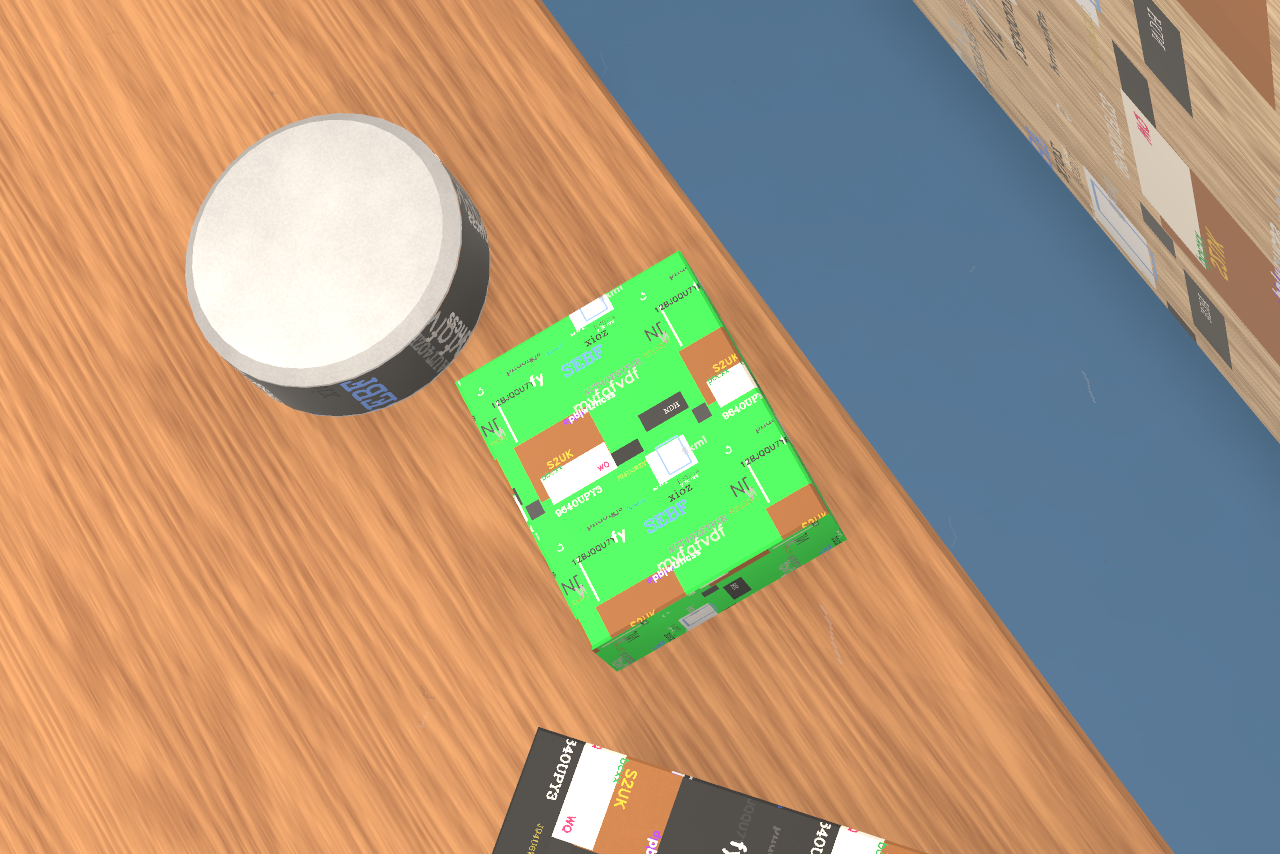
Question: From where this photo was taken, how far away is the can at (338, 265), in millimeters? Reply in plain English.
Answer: The image puts the can at (338, 265) at a depth of 737 millimetres.

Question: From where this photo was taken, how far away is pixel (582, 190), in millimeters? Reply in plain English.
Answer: The image puts pixel (582, 190) at a depth of 764 millimetres.

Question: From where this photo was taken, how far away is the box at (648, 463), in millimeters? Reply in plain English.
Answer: The image puts the box at (648, 463) at a depth of 702 millimetres.

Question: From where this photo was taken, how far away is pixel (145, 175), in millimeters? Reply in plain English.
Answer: The image puts pixel (145, 175) at a depth of 807 millimetres.

